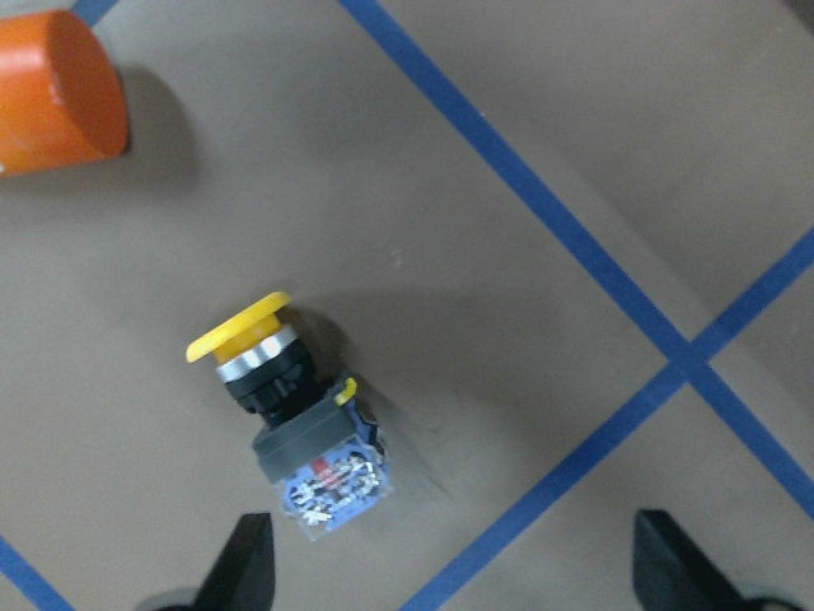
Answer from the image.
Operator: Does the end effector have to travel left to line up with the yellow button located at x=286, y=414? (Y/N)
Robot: Y
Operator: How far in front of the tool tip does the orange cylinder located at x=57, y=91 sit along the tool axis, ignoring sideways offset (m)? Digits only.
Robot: 0.021
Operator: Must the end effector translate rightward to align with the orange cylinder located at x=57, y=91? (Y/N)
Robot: N
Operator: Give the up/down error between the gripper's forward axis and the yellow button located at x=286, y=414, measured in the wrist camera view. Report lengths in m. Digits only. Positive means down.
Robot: -0.020
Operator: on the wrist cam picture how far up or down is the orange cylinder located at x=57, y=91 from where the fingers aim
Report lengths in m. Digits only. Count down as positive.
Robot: -0.119
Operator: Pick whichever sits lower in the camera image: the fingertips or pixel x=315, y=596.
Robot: pixel x=315, y=596
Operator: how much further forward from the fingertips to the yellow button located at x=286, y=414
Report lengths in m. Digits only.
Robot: 0.031
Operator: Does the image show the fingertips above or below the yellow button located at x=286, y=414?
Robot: below
